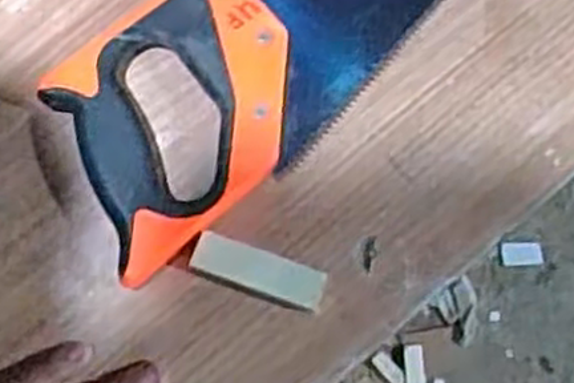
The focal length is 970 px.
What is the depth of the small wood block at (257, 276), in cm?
48.0
